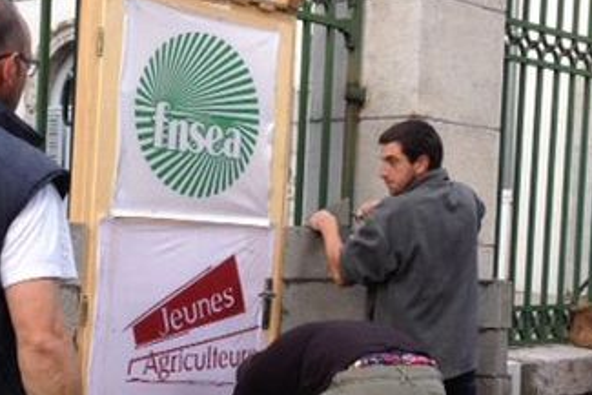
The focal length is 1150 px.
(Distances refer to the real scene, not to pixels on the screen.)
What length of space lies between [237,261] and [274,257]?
0.22 m

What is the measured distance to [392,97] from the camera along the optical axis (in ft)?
17.4

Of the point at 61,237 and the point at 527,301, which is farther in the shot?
the point at 527,301

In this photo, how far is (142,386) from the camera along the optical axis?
4225mm

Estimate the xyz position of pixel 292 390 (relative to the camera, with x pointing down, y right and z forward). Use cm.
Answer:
(65, -1, 392)

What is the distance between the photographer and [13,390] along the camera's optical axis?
2684 millimetres

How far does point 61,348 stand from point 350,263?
6.84ft

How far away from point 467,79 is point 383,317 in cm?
143

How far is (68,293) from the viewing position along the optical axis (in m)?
3.96

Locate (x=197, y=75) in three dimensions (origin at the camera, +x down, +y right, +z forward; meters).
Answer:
(-0.46, -0.37, 4.35)

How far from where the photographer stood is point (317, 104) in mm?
5419

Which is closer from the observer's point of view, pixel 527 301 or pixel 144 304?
pixel 144 304

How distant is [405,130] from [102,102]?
1.29 metres

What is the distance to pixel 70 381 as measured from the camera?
2624 millimetres

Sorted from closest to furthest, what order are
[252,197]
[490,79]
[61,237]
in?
[61,237] → [252,197] → [490,79]

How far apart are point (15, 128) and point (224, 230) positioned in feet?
5.87

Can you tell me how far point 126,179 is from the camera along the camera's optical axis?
4118 mm

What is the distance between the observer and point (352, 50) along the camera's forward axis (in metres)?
5.40

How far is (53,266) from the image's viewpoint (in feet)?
8.57

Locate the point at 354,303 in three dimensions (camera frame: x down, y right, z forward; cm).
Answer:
(47, 26, 509)

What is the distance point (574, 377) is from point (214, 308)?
2586 millimetres

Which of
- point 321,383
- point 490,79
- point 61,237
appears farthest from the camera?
point 490,79

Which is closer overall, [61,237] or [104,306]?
[61,237]
